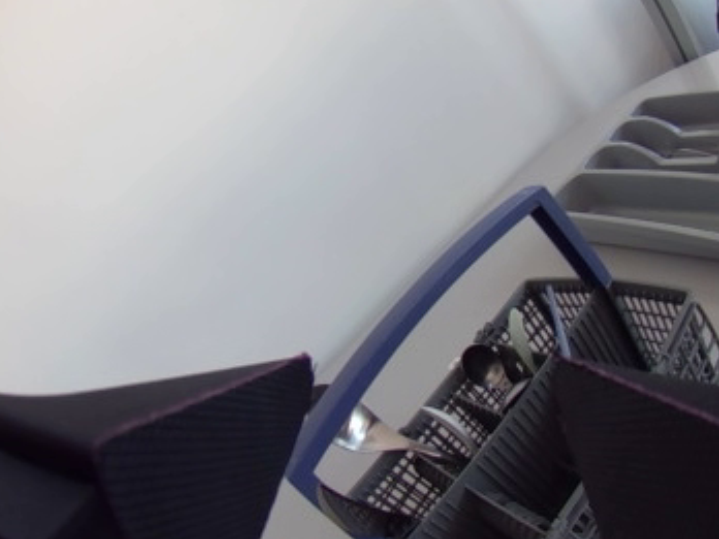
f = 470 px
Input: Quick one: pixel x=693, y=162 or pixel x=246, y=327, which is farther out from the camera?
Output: Pixel x=246, y=327
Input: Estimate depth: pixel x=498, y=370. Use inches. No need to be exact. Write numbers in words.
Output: Thirteen inches
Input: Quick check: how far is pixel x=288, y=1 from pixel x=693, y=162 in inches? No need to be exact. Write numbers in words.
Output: Twenty-six inches
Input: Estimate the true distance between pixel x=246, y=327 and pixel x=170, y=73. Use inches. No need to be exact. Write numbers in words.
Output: Seventeen inches
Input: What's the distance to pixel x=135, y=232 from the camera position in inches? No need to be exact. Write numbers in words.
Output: Twenty-six inches
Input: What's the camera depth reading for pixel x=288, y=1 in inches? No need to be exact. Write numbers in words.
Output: Twenty-seven inches
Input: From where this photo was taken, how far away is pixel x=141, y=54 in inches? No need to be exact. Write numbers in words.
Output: Twenty-five inches
